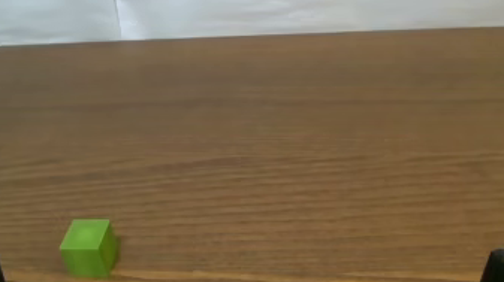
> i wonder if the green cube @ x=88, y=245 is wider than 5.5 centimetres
no
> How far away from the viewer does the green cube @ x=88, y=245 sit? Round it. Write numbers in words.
thirty-one centimetres
